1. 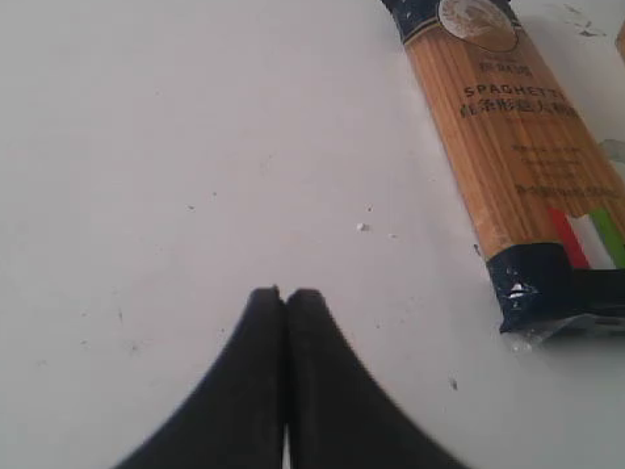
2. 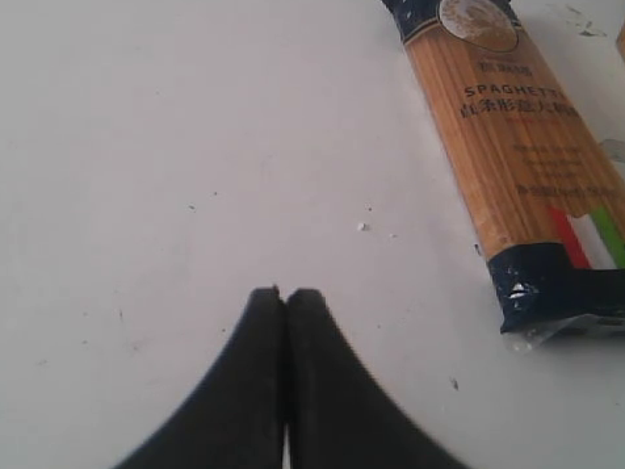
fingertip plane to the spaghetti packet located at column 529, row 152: 9 inches
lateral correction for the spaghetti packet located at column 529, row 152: Right
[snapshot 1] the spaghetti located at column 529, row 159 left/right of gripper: Right
